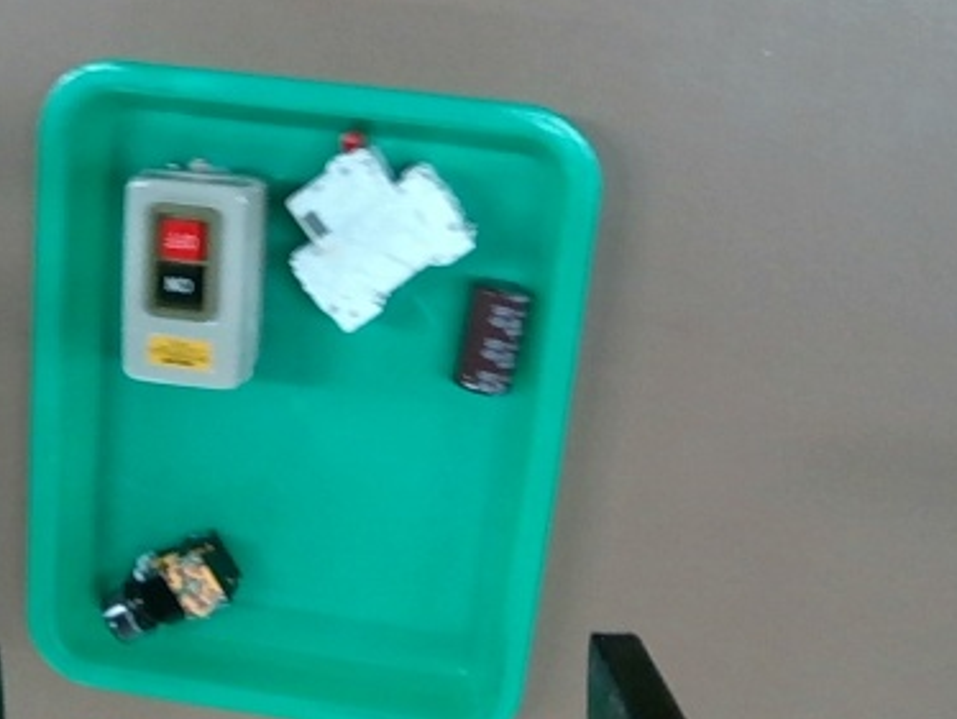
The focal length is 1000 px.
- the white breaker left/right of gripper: Right.
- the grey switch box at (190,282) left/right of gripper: Left.
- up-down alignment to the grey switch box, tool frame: 4 cm up.
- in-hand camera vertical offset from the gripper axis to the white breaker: 6 cm up.
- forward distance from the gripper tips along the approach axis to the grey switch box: 29 cm.
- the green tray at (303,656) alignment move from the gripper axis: 2 cm left, then 17 cm down.
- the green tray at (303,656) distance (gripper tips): 40 cm.
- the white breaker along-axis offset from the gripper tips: 29 cm.
